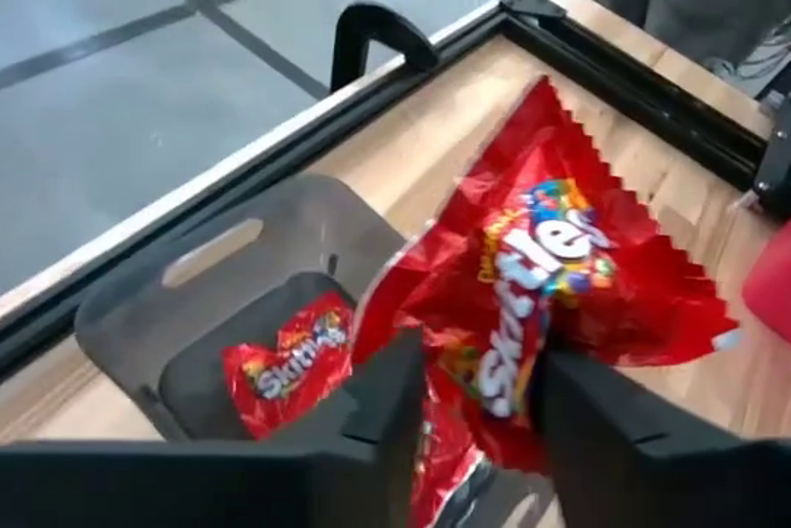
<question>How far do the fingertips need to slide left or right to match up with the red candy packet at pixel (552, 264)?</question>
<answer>right by 1.1 cm</answer>
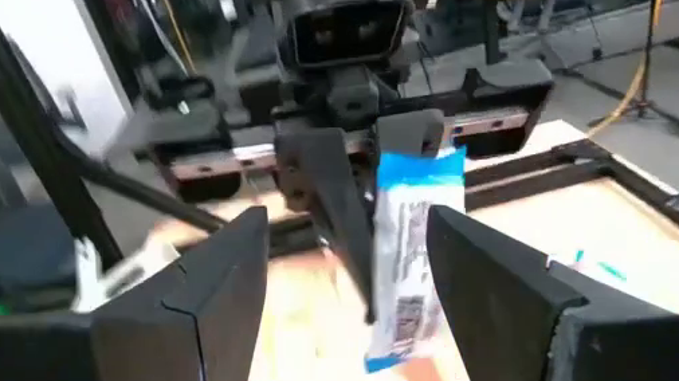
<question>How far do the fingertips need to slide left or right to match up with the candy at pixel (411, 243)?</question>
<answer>right by 2.3 cm</answer>
